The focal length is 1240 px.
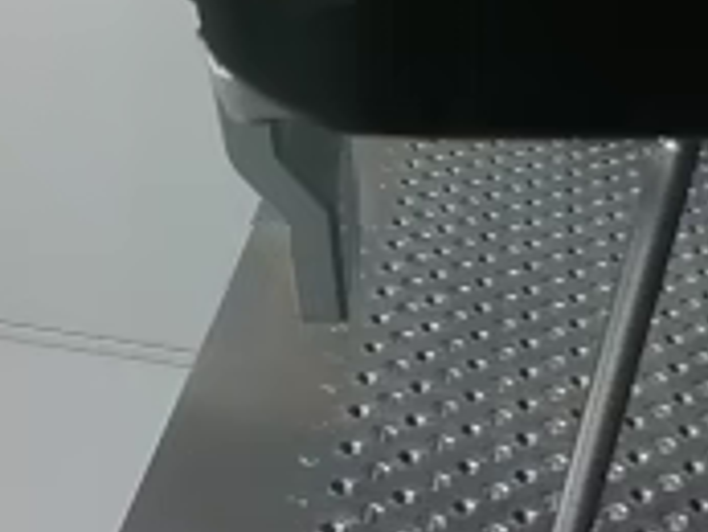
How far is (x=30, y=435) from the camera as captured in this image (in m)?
1.410

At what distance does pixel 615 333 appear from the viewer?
12.66 inches

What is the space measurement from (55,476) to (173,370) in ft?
0.732

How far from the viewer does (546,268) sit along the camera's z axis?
1.775 feet

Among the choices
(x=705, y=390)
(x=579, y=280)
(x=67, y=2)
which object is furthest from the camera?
(x=67, y=2)

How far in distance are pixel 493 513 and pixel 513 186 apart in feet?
0.771

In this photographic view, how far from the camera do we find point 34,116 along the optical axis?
1.383m

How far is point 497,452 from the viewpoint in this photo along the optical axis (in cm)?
43.4

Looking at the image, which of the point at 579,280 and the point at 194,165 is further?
the point at 194,165

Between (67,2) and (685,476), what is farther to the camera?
(67,2)

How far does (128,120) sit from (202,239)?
0.526 ft

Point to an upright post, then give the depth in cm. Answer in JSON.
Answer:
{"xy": [615, 394], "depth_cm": 33.1}

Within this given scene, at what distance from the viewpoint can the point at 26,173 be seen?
4.668ft

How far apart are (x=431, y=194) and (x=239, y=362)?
16.5 centimetres

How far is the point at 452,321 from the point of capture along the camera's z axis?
0.499 meters

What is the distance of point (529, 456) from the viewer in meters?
0.430

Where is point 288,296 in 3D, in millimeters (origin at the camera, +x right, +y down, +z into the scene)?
(-26, 12, 498)

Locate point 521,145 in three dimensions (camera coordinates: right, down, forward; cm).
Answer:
(8.8, -6.3, 64.4)
